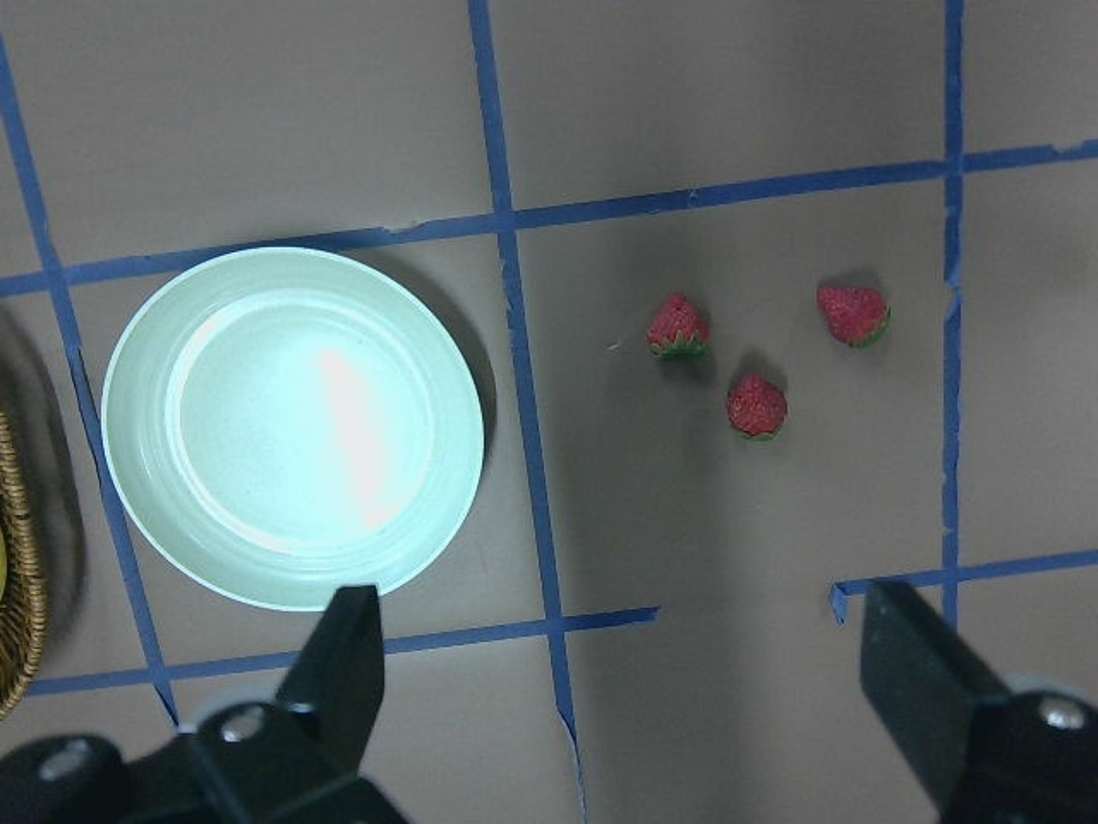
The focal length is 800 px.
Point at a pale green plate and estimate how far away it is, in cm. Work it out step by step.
Location: (295, 428)
Edges: (103, 429), (482, 429)
Size in pixels = 482 - 103 = 379 px
Real size ≈ 19.8 cm
Distance from the camera = focal length * real size / size in pixels = 800 * 19.8 / 379 = 41.8 cm
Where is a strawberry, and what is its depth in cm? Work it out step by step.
Location: (855, 313)
Edges: (824, 317), (889, 317)
Size in pixels = 889 - 824 = 65 px
Real size ≈ 3.2 cm
Distance from the camera = focal length * real size / size in pixels = 800 * 3.2 / 65 = 39.4 cm
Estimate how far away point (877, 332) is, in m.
0.417
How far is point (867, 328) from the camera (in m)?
0.413
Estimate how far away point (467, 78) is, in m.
0.403
